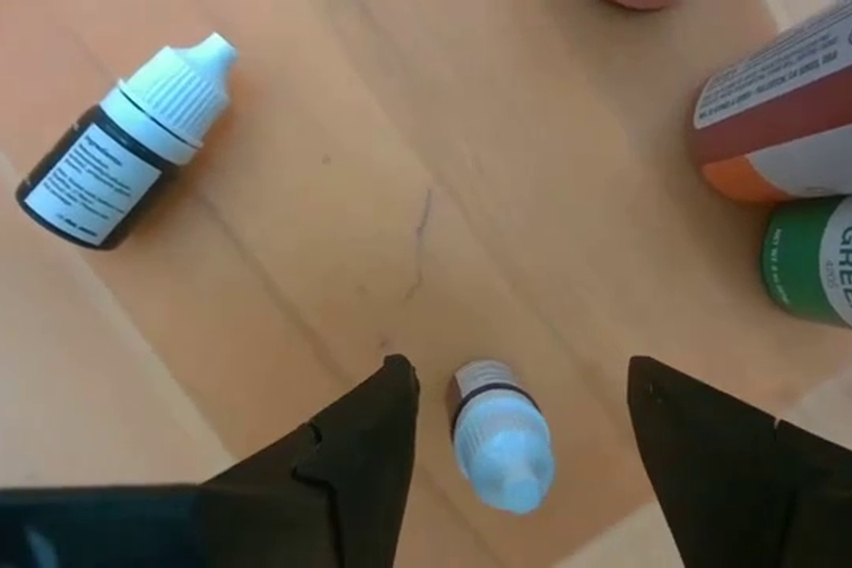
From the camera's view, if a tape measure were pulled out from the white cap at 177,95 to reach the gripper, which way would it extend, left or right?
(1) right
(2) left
(1)

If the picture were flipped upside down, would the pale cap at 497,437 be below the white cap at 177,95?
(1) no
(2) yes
(1)

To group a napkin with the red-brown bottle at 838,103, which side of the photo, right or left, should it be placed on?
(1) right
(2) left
(1)

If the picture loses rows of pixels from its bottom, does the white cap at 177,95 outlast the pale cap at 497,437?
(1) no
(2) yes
(2)

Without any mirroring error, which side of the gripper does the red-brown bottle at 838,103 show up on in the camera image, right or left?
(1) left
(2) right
(2)

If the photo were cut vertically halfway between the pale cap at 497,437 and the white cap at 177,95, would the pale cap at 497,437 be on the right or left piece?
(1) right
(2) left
(1)

